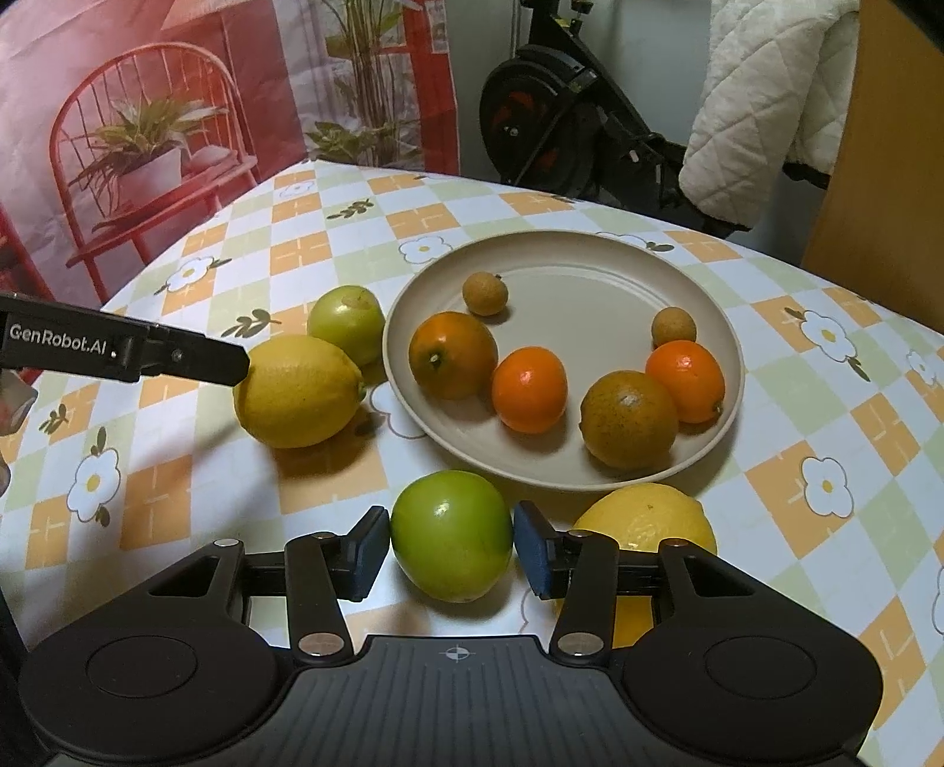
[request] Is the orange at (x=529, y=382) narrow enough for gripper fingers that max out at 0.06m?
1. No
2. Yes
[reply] 2
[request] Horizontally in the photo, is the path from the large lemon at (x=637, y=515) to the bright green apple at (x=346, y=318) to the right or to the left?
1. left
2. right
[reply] 1
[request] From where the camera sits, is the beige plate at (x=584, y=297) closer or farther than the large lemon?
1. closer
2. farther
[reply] 2
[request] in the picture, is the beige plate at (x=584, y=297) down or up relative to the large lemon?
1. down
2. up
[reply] 2
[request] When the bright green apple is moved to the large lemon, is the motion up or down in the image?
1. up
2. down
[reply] 2
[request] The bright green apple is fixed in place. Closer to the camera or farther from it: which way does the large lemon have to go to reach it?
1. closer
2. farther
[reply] 2
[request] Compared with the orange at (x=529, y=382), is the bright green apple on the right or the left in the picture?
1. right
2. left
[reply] 2
